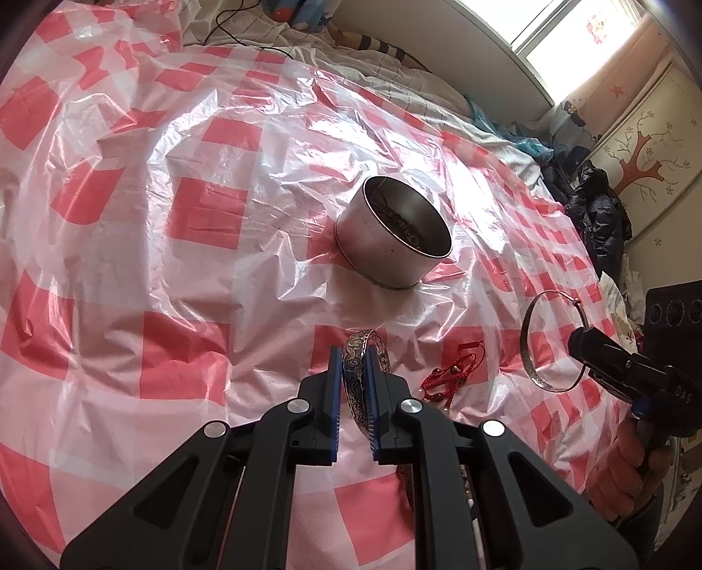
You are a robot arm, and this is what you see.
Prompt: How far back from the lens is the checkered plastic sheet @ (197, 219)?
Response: 17 cm.

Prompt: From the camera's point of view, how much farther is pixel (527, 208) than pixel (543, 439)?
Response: 44 cm.

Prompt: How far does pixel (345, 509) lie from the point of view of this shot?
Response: 11 cm.

